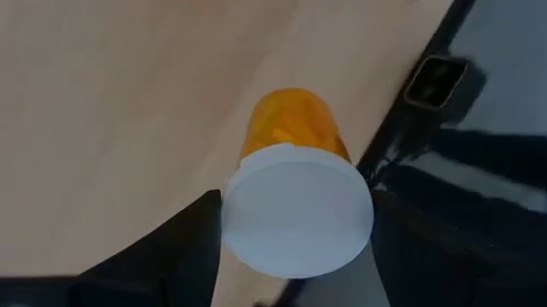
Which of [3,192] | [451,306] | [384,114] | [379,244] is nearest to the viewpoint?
[451,306]

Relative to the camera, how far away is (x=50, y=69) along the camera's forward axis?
188mm

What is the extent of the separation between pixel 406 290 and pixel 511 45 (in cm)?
31.6

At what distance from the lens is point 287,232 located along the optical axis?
10.2cm

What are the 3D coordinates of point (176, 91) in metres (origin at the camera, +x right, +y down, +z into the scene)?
(-0.059, -0.038, 0.214)

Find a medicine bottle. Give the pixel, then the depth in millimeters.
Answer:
(295, 193), 97 millimeters

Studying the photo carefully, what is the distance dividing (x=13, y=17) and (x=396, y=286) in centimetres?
21.2

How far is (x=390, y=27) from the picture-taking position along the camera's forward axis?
10.40 inches

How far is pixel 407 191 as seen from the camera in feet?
1.056

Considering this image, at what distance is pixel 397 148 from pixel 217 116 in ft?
0.559

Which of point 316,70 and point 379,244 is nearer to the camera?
point 379,244

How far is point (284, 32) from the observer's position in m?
0.225

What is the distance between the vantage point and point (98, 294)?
3.8 cm

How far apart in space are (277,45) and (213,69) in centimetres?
4.4

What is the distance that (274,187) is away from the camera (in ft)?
0.315

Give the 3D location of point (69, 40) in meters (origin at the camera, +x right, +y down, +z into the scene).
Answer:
(-0.110, -0.061, 0.187)

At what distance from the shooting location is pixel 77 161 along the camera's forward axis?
207 millimetres

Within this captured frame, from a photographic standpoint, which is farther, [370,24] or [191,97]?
[370,24]
